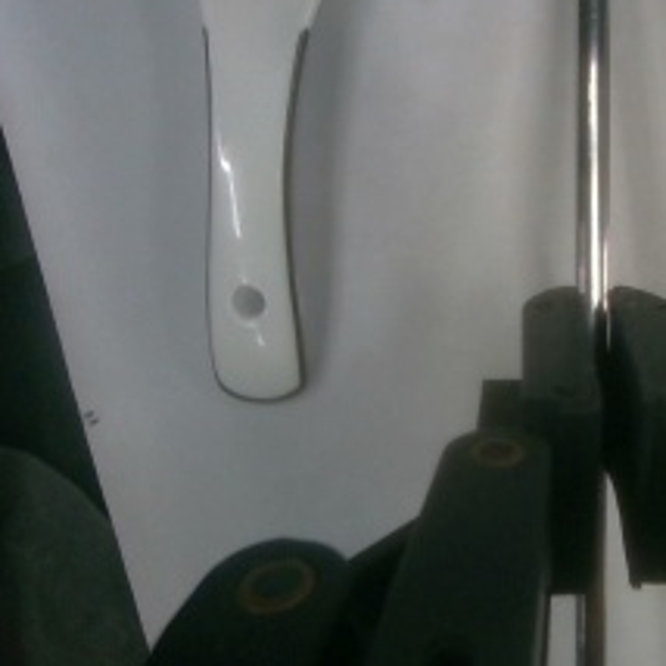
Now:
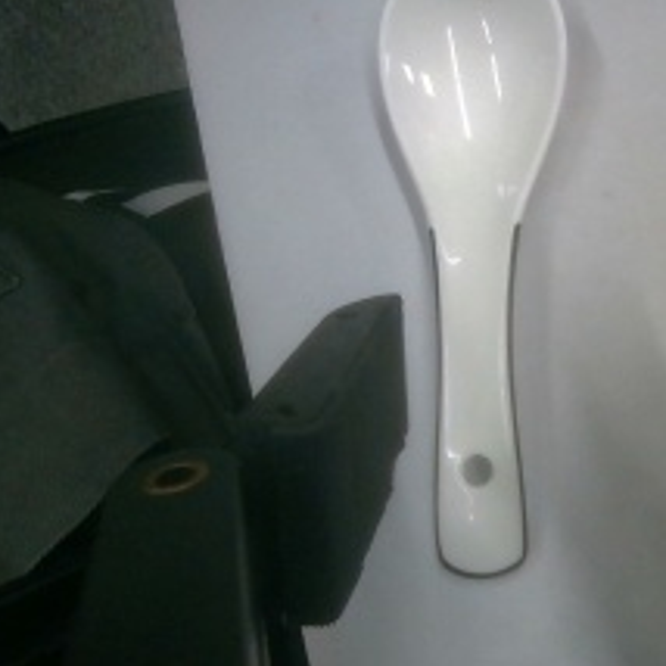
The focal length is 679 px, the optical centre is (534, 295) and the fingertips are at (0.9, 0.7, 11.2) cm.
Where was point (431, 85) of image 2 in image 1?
out of view
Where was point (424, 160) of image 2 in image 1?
out of view
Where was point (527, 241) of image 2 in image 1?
[319, 50]
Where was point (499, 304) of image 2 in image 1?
[277, 125]
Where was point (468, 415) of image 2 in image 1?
[238, 243]
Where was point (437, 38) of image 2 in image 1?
out of view
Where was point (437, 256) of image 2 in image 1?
[210, 62]
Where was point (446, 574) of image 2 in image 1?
[224, 395]
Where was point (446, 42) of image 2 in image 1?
out of view
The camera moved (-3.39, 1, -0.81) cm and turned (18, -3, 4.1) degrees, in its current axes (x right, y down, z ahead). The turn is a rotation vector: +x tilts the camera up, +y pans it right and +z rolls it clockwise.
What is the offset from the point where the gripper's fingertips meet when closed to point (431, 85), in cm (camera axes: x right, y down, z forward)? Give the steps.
Same point in image 1: out of view, so can't triangulate
Depth by eye ≈ 15.0 cm
Right of the camera = (x - centre x) · depth / focal length = (431 - 534) · 15.0 / 679 = -2.3 cm
Down from the camera = (y - centre y) · depth / focal length = (85 - 295) · 15.0 / 679 = -4.6 cm
From the fingertips = (right, down, depth) - fingertips = (-2.3, -4.6, 15.0) - (0.9, 0.7, 11.2) = (-3.2, -5.3, 3.8) cm
Between the fingers? no
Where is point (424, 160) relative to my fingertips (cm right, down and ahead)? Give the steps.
Same point in image 1: out of view, so can't triangulate
Depth by eye ≈ 14.7 cm
Right of the camera = (x - centre x) · depth / focal length = (424 - 534) · 14.7 / 679 = -2.4 cm
Down from the camera = (y - centre y) · depth / focal length = (160 - 295) · 14.7 / 679 = -2.9 cm
From the fingertips = (right, down, depth) - fingertips = (-2.4, -2.9, 14.7) - (0.9, 0.7, 11.2) = (-3.3, -3.6, 3.5) cm
Between the fingers? no
